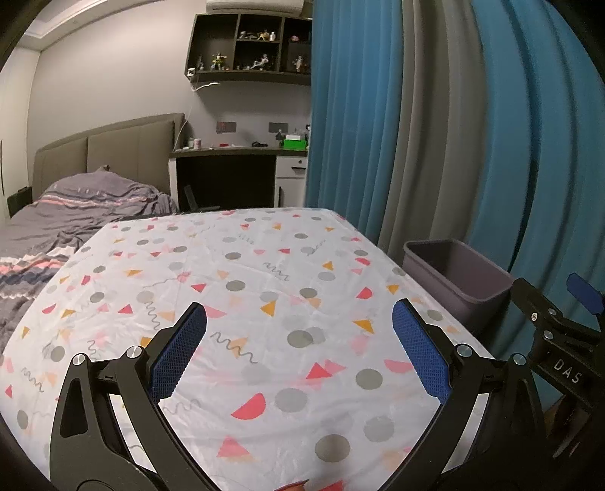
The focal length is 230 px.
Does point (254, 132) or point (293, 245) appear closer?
point (293, 245)

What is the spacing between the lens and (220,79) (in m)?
1.47

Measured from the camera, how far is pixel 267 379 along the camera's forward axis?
0.21 m

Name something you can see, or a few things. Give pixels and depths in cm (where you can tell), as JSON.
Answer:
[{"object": "tabletop", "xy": [265, 272], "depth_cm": 40.8}, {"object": "small reddish scrap", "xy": [293, 486]}, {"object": "bed", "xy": [76, 212]}]

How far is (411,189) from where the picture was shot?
1.933 feet

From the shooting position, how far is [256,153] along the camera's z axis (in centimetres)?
139.9

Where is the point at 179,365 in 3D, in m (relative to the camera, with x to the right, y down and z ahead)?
(-0.049, 0.051, 0.074)

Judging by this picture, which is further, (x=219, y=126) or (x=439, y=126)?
(x=219, y=126)

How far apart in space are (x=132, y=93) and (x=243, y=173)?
4.433ft

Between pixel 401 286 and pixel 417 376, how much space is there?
19.9 centimetres

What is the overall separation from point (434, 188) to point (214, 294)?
0.60 m

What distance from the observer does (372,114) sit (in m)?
0.73

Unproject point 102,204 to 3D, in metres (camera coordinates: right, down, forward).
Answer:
(-1.237, -0.229, 1.040)

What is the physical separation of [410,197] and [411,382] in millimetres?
522

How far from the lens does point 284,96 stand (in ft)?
5.73

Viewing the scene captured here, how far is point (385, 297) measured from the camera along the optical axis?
1.189 ft

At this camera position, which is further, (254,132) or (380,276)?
(254,132)

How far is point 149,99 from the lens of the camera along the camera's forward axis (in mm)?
1383
